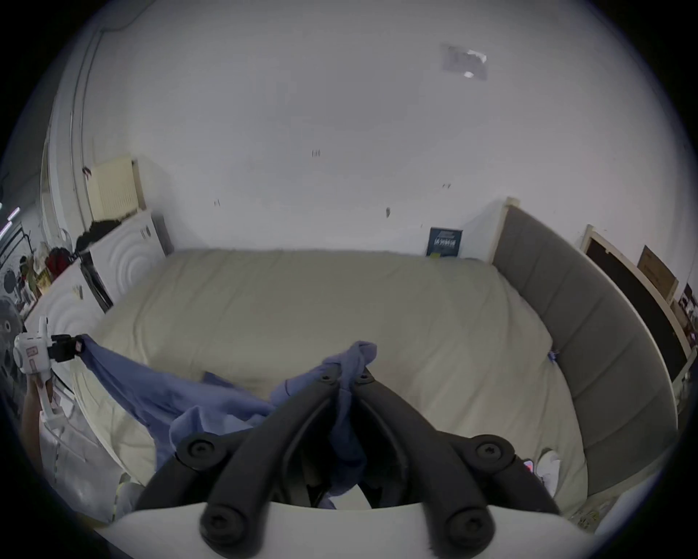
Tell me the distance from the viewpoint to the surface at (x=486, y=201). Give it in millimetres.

834 millimetres

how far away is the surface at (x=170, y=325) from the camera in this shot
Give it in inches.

22.6 inches

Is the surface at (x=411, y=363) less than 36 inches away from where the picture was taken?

yes

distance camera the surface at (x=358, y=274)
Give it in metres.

0.830 metres

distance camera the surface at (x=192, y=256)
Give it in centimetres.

102.1 centimetres

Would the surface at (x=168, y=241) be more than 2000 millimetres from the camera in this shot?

no

